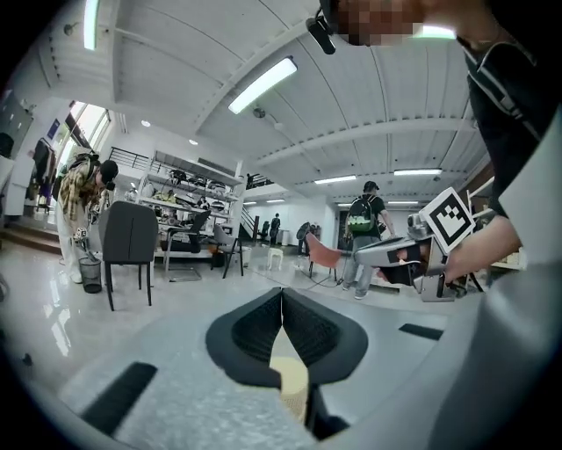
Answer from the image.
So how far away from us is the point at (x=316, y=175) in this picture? 4.26 m
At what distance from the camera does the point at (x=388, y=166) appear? 2.86 m
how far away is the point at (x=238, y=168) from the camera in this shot 3.36 m
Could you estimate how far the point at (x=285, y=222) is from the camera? 6.11 m
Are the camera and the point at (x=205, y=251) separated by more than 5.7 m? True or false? false
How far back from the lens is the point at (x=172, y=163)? 2.02 m
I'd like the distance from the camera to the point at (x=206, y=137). 2.64 m
